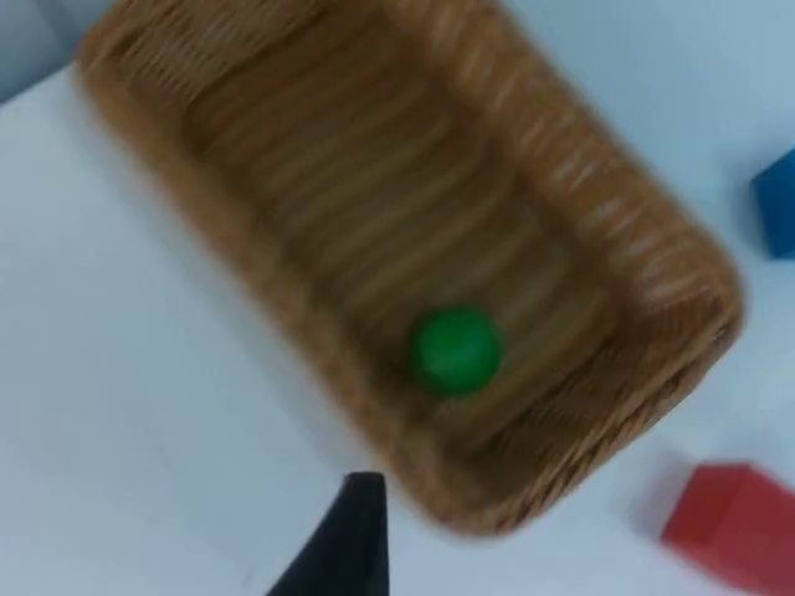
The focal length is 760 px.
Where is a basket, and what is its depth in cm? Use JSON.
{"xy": [388, 162], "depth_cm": 40.5}
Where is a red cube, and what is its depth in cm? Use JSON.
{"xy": [733, 520], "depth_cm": 33.6}
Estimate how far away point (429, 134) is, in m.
0.410
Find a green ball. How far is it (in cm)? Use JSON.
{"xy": [456, 347], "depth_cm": 34.9}
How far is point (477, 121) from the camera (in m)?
0.409
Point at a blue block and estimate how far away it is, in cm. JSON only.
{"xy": [774, 185], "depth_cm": 41.2}
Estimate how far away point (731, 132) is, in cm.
43.9
